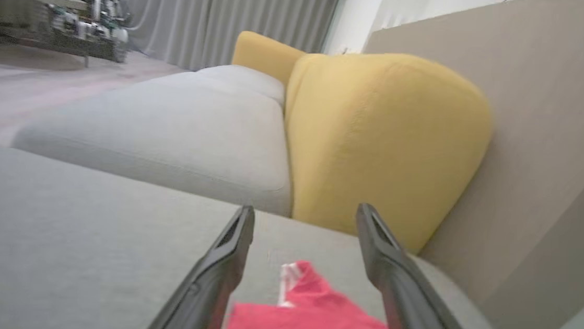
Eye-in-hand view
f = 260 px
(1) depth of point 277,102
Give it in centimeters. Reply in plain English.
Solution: Point 277,102 lies at roughly 138.9 centimeters from the camera.
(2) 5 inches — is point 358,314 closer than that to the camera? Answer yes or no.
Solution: no
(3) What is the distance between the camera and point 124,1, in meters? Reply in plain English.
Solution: Point 124,1 has a depth from the camera of 2.900 meters.
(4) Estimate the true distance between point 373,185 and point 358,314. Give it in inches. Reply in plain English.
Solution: The estimated distance from point 358,314 to point 373,185 is 9.3 inches.
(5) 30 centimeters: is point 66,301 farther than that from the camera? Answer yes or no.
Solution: no
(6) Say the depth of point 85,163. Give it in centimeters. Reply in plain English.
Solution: Point 85,163 sits 46.2 centimeters from the camera.
